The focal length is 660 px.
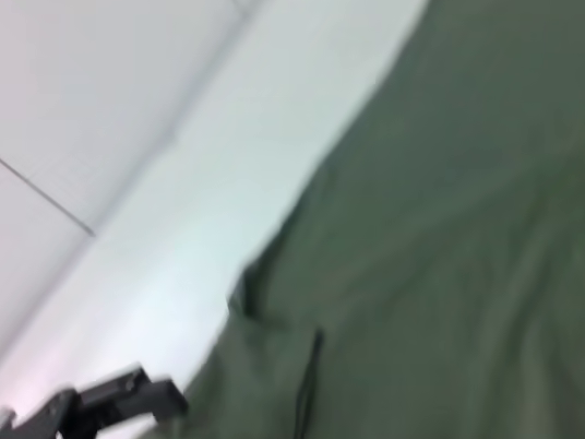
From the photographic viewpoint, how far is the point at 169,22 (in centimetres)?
91.2

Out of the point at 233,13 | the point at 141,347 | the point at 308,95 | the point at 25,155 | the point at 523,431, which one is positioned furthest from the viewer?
the point at 233,13

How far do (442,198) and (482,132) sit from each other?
6.3 cm

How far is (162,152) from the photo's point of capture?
90.7 cm

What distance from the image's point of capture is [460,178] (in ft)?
1.567

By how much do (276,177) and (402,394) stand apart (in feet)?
1.037

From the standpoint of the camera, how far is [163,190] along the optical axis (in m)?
0.818

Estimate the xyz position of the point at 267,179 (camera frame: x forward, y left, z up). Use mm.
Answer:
(668, 25, 40)

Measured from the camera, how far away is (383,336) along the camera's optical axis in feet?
1.403

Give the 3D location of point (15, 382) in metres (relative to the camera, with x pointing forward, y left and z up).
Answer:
(0.742, 0.302, -0.178)

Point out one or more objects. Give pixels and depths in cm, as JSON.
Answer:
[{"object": "shirt", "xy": [480, 228], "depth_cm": 43.3}, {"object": "desk", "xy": [230, 163], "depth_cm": 74.7}]

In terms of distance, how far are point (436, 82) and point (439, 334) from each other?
260 millimetres

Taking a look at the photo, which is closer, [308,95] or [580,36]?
[580,36]

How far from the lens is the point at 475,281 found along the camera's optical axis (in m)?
0.409

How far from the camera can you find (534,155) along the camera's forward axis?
44.5cm

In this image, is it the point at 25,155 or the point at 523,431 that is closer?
the point at 523,431

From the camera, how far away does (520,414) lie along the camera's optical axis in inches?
13.20

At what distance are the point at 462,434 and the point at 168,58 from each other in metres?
0.709
